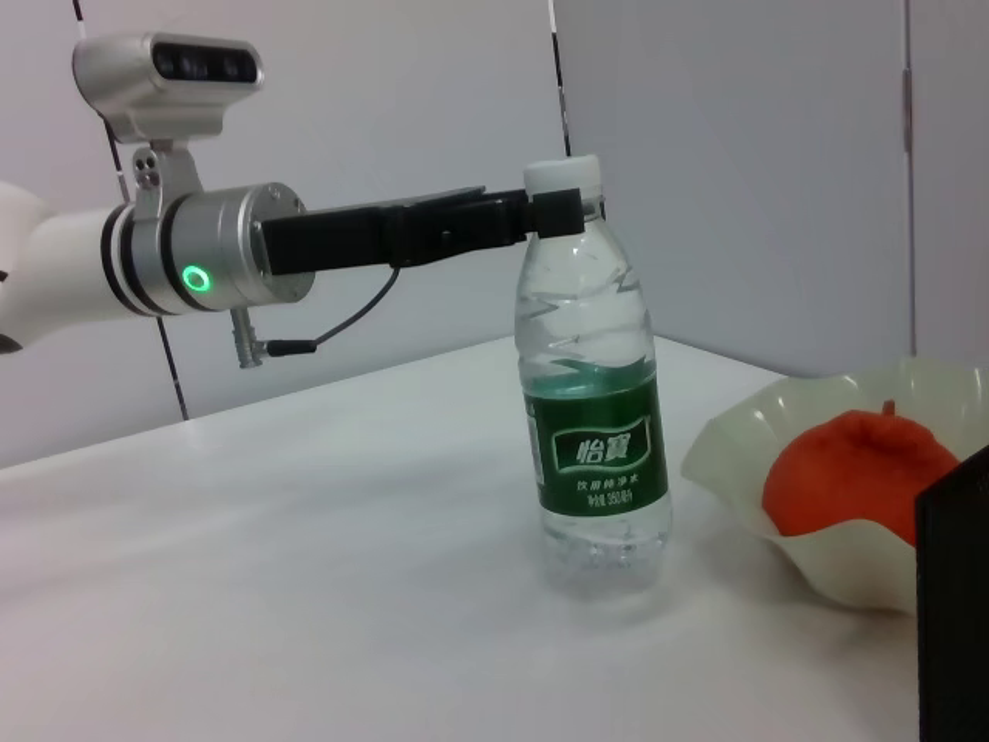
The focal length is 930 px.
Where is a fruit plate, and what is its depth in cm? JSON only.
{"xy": [856, 563], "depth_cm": 36.8}
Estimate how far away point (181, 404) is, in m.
0.842
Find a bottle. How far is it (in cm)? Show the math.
Position in the image: (584, 347)
Edge pixels: (523, 386), (654, 368)
Size in the image = √((654 - 523)² + (386 - 368)²) = 132 px
Actual size ≈ 5.7 cm
Distance = focal length · actual size / size in the image = 930 · 5.7 / 132 = 40.2 cm
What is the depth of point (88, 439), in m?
0.822
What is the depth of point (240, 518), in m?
0.599
